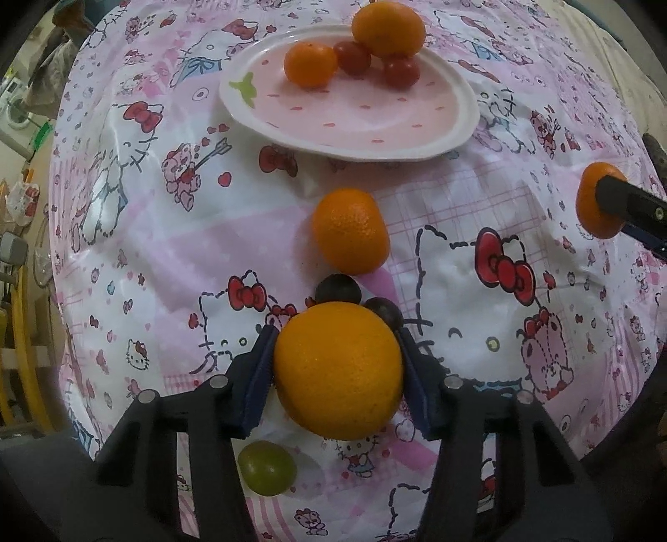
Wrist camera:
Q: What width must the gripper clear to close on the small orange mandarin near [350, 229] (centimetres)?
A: The true width of the small orange mandarin near [350, 229] is 3.4 centimetres.
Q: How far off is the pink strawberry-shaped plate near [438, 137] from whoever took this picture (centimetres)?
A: The distance between the lens and the pink strawberry-shaped plate near [438, 137] is 14.7 centimetres.
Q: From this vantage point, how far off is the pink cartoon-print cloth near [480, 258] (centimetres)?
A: Relative to the camera, the pink cartoon-print cloth near [480, 258] sits at a depth of 14.3 centimetres.
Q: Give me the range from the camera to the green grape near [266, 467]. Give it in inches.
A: In this image, the depth of the green grape near [266, 467] is roughly 3.7 inches.
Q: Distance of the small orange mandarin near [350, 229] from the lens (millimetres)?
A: Along the camera's viewing axis, the small orange mandarin near [350, 229] is 115 millimetres out.
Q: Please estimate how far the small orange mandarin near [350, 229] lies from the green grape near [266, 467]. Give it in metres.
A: The direct distance between the small orange mandarin near [350, 229] and the green grape near [266, 467] works out to 0.123 metres.
